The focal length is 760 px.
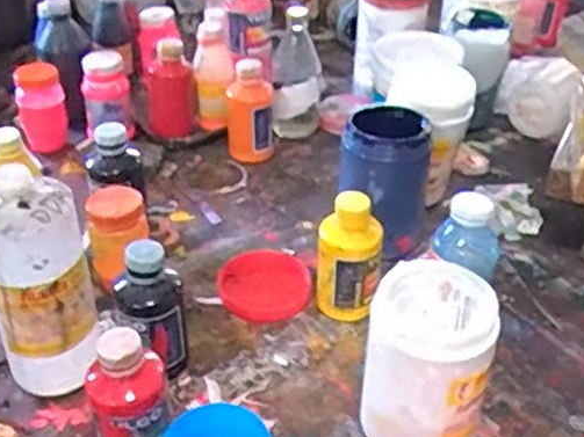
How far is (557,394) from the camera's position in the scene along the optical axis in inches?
27.43

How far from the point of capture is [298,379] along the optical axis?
27.71 inches

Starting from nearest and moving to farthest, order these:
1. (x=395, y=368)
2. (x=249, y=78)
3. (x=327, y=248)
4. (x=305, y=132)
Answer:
1. (x=395, y=368)
2. (x=327, y=248)
3. (x=249, y=78)
4. (x=305, y=132)

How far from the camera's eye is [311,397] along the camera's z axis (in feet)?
2.25

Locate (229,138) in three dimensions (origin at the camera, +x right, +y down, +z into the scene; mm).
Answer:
(-84, -108, 1026)

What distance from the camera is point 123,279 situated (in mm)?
669

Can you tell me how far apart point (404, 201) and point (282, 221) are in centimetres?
16.6

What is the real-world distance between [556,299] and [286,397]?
31.6 centimetres

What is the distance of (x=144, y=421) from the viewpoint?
0.57m

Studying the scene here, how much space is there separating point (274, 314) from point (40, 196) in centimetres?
28.2

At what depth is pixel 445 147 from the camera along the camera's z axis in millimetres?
875

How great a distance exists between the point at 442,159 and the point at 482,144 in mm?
221

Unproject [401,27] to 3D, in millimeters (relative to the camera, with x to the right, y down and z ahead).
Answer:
(158, -277, 1105)

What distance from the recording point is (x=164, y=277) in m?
0.65

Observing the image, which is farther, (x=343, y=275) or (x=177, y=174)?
(x=177, y=174)

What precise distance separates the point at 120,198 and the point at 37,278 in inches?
7.34

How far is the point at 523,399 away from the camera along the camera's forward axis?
0.69 meters

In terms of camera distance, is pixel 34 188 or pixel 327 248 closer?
pixel 34 188

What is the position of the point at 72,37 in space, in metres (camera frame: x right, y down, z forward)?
(-0.315, -0.260, 1.092)

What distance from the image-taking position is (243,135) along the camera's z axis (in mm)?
1013

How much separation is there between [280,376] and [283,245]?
0.21m

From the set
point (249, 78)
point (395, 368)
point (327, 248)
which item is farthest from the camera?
point (249, 78)

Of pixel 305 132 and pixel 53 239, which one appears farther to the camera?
pixel 305 132
